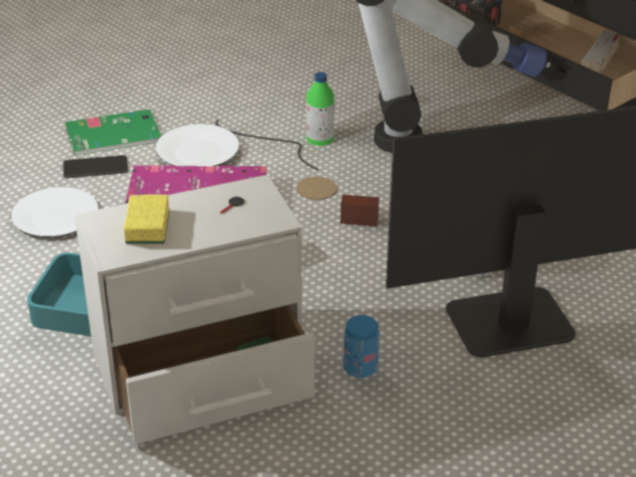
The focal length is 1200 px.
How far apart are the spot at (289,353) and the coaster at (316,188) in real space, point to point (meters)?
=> Approx. 0.71 m.
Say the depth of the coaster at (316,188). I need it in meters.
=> Approx. 2.73 m.
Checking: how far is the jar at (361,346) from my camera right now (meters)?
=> Approx. 2.17 m.
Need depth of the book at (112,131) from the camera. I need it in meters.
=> Approx. 2.91 m.
